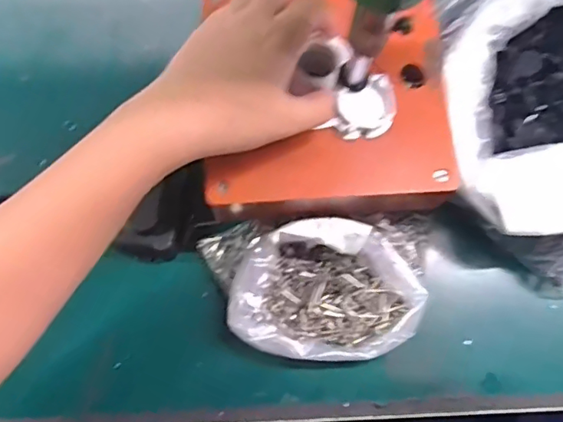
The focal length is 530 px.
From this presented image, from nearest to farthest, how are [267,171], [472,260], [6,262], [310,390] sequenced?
[6,262], [267,171], [310,390], [472,260]

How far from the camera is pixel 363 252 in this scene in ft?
1.135

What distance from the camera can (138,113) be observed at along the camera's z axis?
0.860 feet

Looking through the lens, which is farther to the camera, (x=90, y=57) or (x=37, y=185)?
(x=90, y=57)

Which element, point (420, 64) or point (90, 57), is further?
point (90, 57)

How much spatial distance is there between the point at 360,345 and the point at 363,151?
128 millimetres

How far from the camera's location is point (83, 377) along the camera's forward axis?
1.174 feet

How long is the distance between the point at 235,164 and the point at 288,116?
54 mm

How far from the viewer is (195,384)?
1.180ft

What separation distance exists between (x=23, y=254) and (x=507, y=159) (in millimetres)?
289

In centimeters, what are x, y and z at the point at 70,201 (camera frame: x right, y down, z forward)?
(-10.3, -0.5, 25.9)

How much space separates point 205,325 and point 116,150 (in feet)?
0.509

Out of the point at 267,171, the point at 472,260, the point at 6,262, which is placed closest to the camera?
the point at 6,262

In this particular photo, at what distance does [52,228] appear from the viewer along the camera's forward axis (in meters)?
0.259

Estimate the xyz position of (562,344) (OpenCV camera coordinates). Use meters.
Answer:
(0.192, 0.091, 0.363)

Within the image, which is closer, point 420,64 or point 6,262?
point 6,262

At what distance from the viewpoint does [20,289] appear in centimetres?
25.7

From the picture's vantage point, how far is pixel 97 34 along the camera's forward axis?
16.41 inches

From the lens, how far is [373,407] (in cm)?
35.2

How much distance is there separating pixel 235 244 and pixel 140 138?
0.401ft

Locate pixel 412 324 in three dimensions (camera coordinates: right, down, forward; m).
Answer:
(0.085, 0.073, 0.345)

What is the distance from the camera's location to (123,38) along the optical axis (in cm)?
42.0

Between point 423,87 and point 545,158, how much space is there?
0.303 ft
